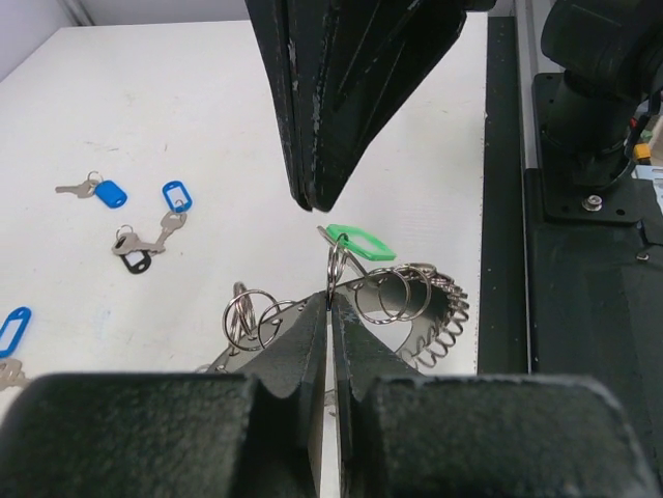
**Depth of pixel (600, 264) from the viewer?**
Approximately 30.4 cm.

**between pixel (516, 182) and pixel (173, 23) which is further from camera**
Pixel (173, 23).

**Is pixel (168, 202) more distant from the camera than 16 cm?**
Yes.

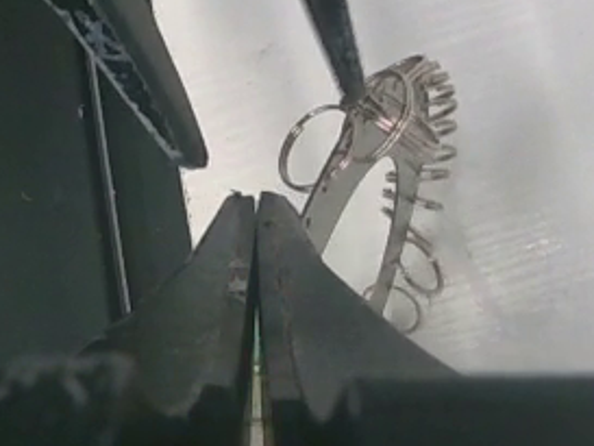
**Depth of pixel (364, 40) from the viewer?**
Approximately 33.9 cm.

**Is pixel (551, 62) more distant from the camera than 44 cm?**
No.

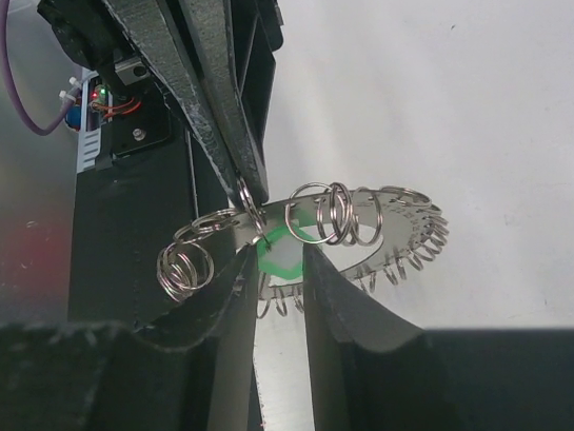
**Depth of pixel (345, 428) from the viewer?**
Approximately 6.8 cm.

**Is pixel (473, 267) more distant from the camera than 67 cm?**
No.

